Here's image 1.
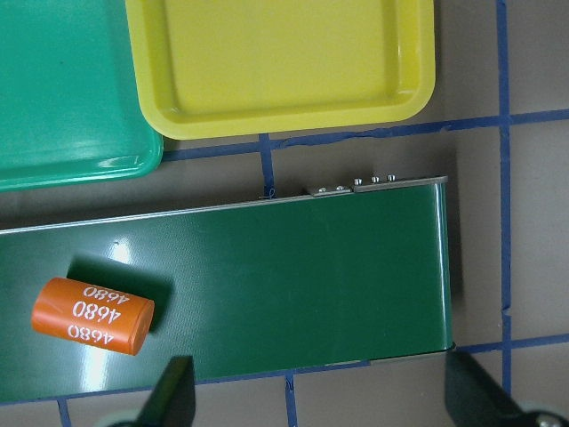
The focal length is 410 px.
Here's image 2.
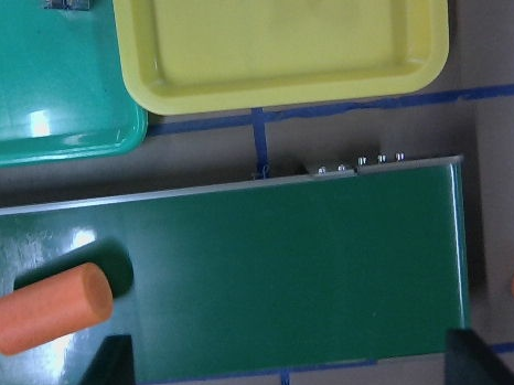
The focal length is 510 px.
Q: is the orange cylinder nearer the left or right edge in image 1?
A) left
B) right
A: A)
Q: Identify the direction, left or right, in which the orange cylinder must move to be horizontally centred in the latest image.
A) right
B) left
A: A)
